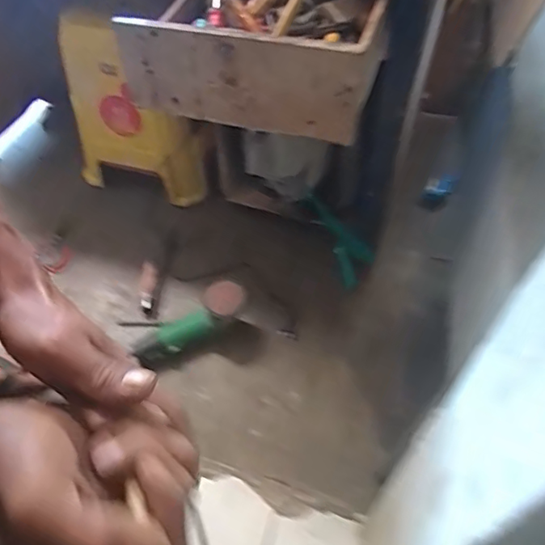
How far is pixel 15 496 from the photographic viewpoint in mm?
228

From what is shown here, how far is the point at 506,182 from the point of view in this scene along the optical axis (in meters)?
1.060

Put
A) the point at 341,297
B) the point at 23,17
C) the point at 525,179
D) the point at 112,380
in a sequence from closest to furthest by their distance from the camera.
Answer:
the point at 112,380 → the point at 525,179 → the point at 341,297 → the point at 23,17

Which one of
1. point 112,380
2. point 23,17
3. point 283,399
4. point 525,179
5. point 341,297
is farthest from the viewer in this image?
point 23,17

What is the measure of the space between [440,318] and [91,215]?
92.0cm

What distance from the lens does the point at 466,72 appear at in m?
1.602

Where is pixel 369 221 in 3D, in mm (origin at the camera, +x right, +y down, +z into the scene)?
(215, -117, 1202)

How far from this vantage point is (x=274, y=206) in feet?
4.258

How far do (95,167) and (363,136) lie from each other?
728 millimetres

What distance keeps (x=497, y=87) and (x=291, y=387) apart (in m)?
0.807

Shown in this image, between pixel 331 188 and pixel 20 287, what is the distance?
3.051 feet

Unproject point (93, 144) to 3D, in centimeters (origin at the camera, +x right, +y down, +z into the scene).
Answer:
(-45.8, -32.8, 130.9)

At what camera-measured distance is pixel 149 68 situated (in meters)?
0.750

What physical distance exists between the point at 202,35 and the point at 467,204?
751 millimetres

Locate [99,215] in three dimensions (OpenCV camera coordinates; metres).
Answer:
(-0.472, -0.156, 1.415)

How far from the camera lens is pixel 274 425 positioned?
1094 mm

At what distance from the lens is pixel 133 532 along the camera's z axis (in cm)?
22.2

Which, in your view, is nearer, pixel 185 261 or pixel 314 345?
pixel 314 345

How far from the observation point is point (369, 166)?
1106 mm

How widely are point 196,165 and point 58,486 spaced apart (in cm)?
111.4

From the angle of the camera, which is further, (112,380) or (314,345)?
(314,345)

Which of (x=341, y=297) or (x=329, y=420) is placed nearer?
(x=329, y=420)

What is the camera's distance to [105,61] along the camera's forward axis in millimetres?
1120
